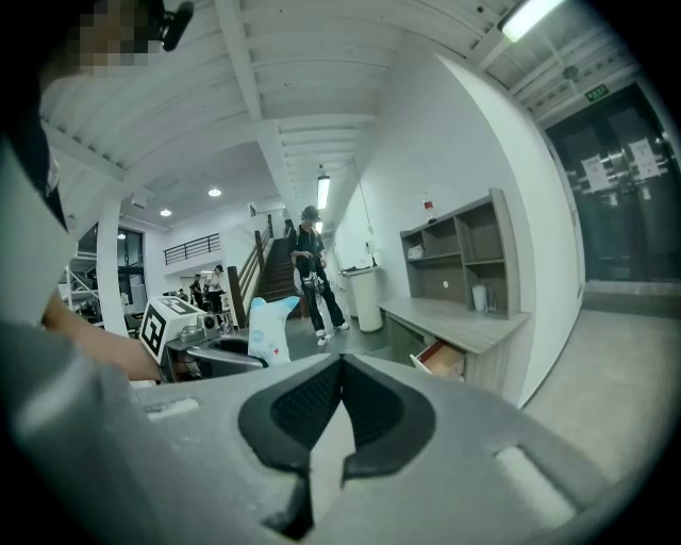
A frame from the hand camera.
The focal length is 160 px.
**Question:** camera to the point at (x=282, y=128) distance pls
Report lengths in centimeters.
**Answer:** 152.6

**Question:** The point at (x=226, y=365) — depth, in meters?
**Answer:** 0.140

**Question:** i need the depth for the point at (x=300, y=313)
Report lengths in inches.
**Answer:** 125.5

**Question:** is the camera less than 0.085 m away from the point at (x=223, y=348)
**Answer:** no

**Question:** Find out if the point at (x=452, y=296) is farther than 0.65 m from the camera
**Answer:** yes

